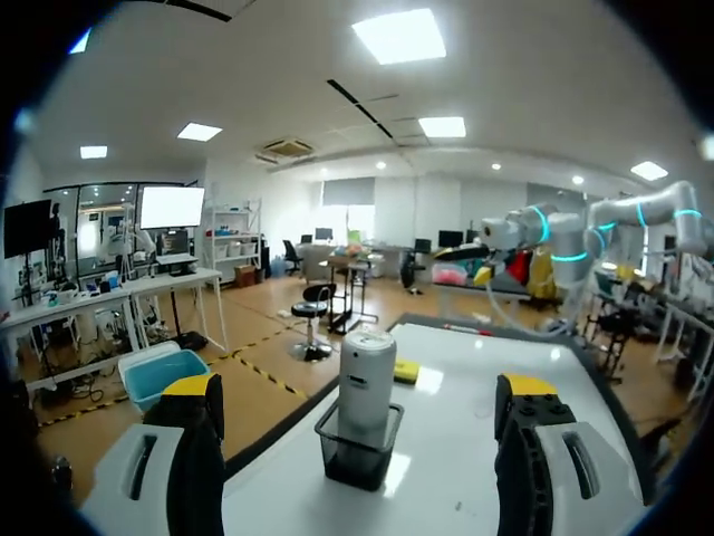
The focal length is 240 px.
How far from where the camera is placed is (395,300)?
3.846 m

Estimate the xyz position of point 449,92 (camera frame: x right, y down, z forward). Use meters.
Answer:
(0.912, -1.943, 1.811)

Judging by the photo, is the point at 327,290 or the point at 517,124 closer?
the point at 327,290

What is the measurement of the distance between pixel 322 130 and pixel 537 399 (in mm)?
3790

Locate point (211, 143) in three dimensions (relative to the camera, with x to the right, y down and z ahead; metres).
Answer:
(-2.530, -2.219, 2.894)

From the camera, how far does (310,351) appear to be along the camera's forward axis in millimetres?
2027

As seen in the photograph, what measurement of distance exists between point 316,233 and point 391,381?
579.2 cm

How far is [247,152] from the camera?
3.651 meters

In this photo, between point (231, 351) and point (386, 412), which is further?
point (231, 351)

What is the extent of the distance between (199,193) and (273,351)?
1.591m

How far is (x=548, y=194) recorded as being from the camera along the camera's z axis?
3.713 m

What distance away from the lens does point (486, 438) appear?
10.45 inches

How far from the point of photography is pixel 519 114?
6.013 feet

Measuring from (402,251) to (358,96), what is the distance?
342.3 centimetres

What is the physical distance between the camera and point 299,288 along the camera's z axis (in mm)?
4265

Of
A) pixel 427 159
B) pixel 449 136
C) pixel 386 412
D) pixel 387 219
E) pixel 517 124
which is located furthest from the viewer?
pixel 387 219

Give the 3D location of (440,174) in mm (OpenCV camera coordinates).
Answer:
(1661, -2172, 4555)

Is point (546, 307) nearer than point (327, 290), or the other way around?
point (327, 290)

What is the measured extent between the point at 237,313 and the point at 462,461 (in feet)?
10.269

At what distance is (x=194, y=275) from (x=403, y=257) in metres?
3.841

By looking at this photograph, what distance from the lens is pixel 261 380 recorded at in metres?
1.523

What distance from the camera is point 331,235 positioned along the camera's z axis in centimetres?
558.7

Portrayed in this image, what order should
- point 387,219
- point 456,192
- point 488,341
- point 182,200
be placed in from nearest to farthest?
point 488,341
point 182,200
point 456,192
point 387,219
